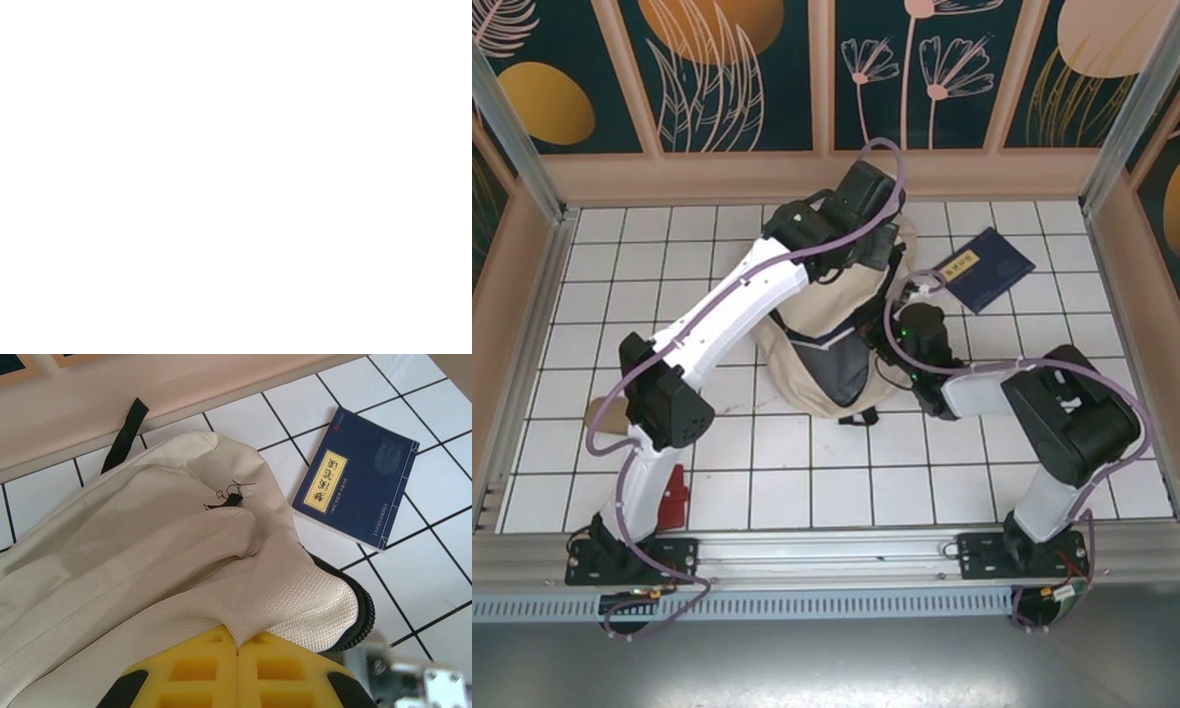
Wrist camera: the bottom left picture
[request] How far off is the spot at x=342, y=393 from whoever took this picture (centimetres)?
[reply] about 46.1 centimetres
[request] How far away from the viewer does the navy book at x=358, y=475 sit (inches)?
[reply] about 15.6 inches
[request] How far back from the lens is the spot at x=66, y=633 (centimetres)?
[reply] about 26.7 centimetres
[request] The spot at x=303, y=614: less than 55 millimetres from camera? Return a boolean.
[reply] false
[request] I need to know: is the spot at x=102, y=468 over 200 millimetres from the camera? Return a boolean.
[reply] true
